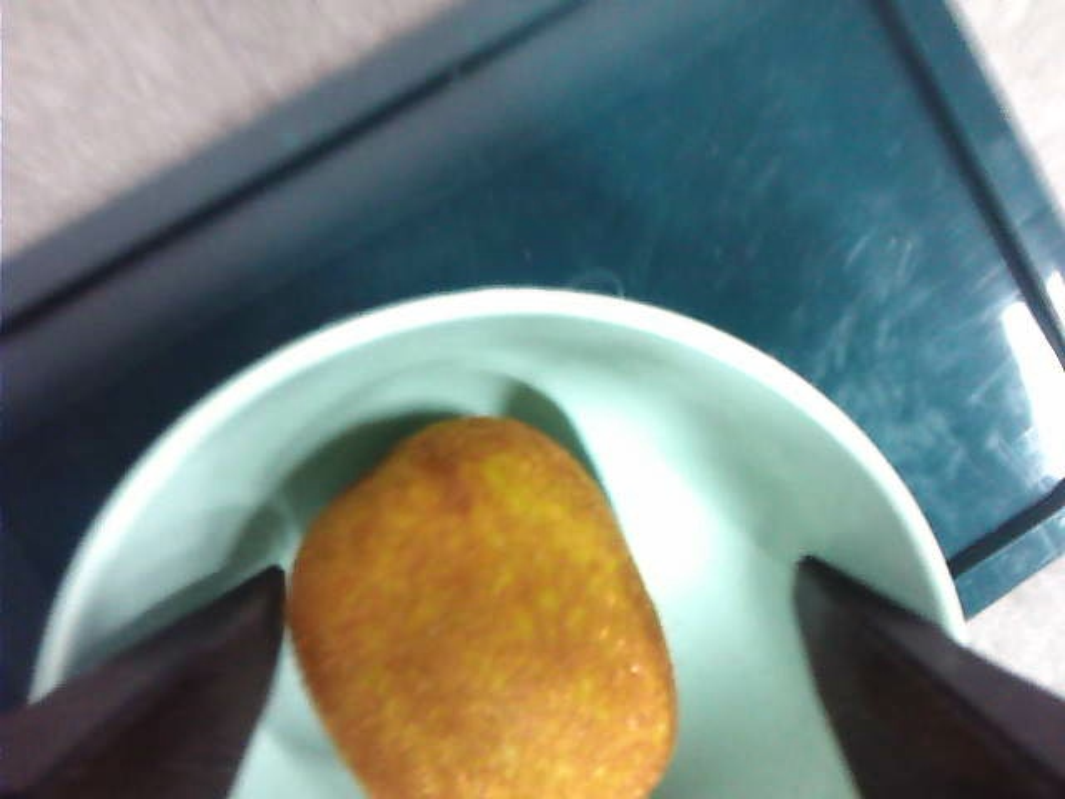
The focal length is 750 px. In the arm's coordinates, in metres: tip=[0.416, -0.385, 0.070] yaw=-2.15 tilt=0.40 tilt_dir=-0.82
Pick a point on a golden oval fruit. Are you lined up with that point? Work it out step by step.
Golden oval fruit: pixel (485, 608)
Where the gripper would land: (551, 582)
Offset right in the picture ≈ -0.011 m
Offset up in the picture ≈ -0.001 m
Picture right, in the arm's axes = (cos(yaw), sin(yaw)) = (cos(-2.15), sin(-2.15)) = (-0.547, -0.837)
Picture up, in the arm's axes = (-sin(yaw), cos(yaw)) = (0.837, -0.547)
Move = offset right × picture right + offset up × picture up = -0.011 × (-0.547, -0.837) + (-0.001) × (0.837, -0.547) = (0.005, 0.010) m
Goal = tip + move = (0.416, -0.385) + (0.005, 0.010) = (0.421, -0.375) m
Length of the move = √(0.005² + 0.010²) = 0.011 m
Lined up (within 0.02 m)? 0.011 < 0.02, so yes
